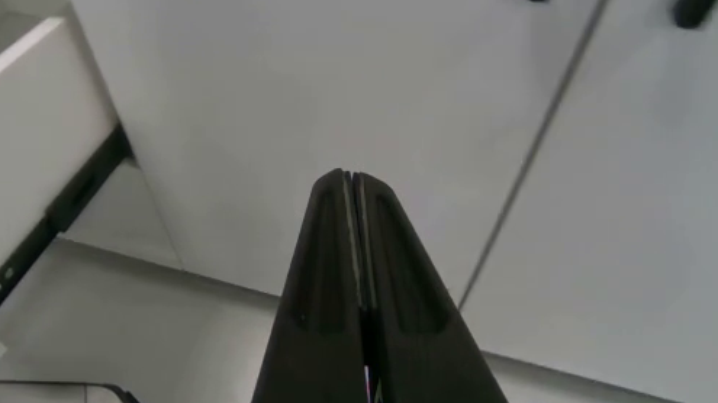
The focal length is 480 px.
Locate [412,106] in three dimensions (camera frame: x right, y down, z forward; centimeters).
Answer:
(4.3, -7.9, 39.8)

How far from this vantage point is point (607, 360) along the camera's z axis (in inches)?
26.18

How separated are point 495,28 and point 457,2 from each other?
0.106ft

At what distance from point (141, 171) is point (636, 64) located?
50.4 centimetres

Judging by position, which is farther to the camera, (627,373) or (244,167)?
(627,373)

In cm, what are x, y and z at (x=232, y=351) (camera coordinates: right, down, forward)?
(-19.9, 23.6, 73.2)

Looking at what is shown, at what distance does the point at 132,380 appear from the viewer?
689 mm

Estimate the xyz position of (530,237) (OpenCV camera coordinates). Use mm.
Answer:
(172, 36, 500)

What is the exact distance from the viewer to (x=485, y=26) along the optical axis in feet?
1.096

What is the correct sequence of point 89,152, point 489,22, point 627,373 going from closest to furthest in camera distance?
1. point 489,22
2. point 89,152
3. point 627,373

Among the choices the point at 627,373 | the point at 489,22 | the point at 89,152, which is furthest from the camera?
the point at 627,373

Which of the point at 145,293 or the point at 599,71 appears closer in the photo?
the point at 599,71

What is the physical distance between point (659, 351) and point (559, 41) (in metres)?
0.470

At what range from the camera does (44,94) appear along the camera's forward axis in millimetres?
403

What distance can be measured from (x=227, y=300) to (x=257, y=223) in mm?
256

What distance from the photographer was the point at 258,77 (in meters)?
0.407

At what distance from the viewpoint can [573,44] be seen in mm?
334

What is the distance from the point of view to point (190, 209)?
1.953 ft

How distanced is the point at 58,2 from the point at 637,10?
0.451 m

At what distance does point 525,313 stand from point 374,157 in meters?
0.315

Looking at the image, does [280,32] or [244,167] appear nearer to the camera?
[280,32]

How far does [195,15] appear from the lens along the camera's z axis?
0.370m

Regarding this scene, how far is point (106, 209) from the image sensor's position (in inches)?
24.38
